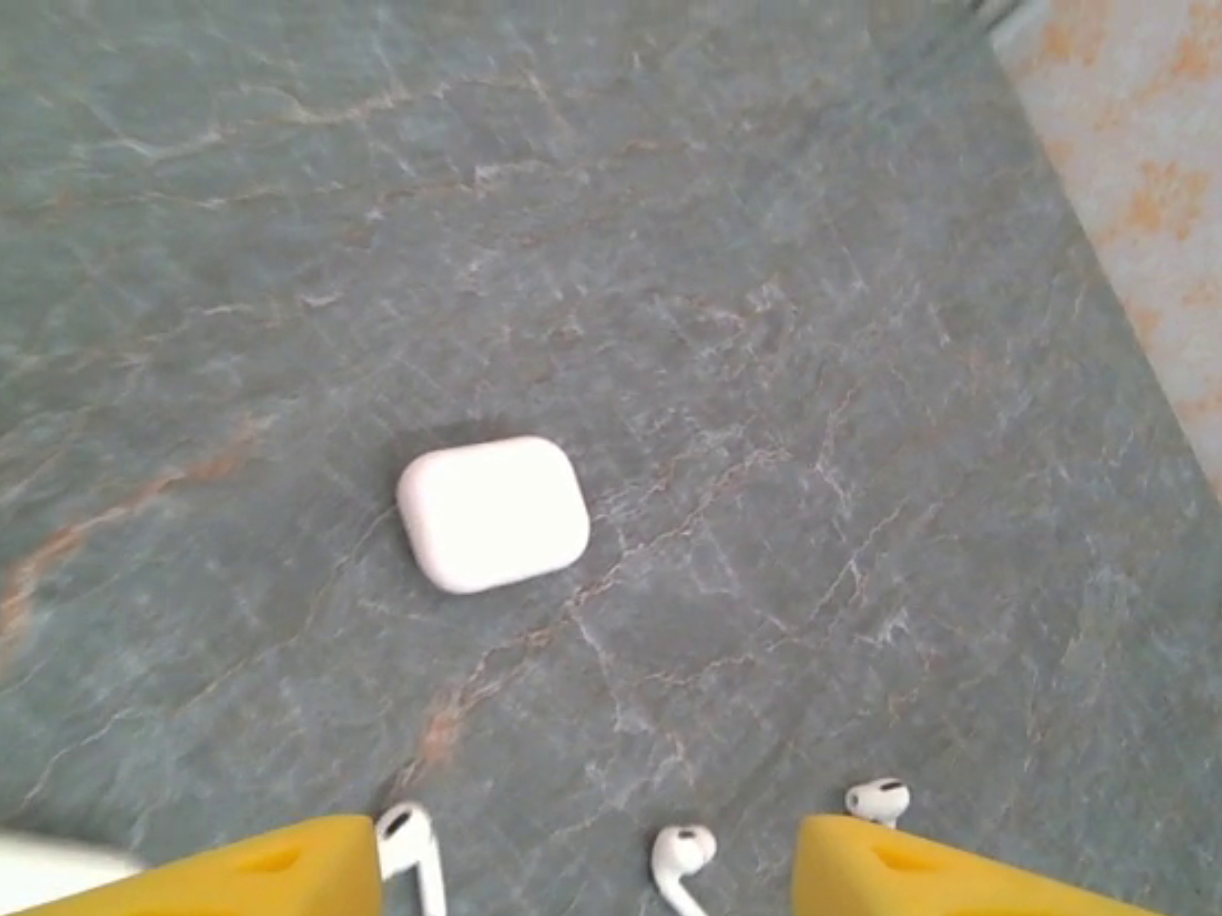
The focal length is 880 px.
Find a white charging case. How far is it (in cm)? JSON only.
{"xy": [493, 511], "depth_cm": 26.3}
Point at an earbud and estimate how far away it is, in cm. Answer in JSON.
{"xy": [404, 830], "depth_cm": 22.6}
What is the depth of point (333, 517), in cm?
25.8
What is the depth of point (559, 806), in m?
0.265
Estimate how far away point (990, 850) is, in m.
0.353
